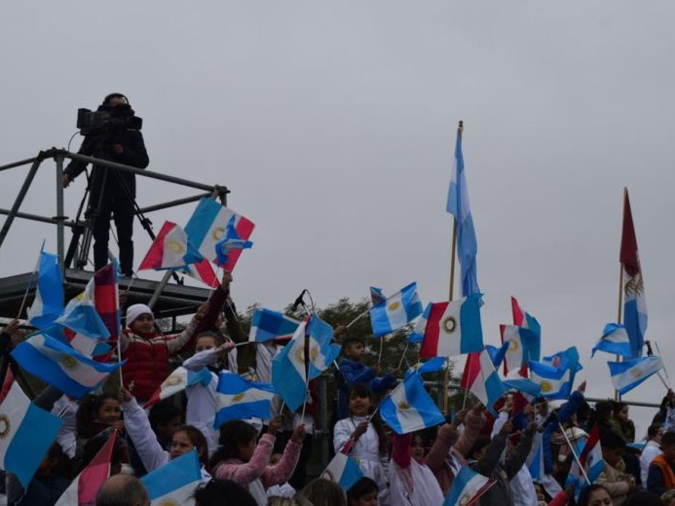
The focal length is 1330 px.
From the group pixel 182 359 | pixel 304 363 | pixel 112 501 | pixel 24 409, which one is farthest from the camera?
pixel 182 359

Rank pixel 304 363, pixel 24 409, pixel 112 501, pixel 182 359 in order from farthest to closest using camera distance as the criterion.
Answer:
pixel 182 359 → pixel 304 363 → pixel 24 409 → pixel 112 501

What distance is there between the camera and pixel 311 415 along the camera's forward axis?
1111 centimetres

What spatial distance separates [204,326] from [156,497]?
4041mm

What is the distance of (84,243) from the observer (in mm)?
13094

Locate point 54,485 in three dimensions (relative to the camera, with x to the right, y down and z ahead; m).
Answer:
(-1.78, 1.46, 8.40)

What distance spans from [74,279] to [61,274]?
1539 millimetres

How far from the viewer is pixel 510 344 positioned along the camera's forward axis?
1255 cm

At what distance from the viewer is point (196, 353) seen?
33.5ft

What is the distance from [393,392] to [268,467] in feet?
4.64

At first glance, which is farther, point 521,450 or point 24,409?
point 521,450

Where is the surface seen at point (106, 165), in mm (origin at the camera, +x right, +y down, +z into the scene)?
(-2144, -809, 12396)

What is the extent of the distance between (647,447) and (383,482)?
411cm

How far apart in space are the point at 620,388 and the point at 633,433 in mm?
811

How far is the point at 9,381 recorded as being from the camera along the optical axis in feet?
28.9

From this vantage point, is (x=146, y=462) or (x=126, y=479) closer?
(x=126, y=479)

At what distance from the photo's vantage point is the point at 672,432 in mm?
12426

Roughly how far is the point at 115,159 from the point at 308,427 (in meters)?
3.76

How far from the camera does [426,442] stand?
11.2m

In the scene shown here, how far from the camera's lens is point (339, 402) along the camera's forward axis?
35.8 ft

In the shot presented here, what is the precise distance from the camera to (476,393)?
1044 cm

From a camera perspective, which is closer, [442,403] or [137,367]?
[137,367]

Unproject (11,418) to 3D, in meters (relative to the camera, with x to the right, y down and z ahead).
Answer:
(-1.98, 1.01, 8.12)
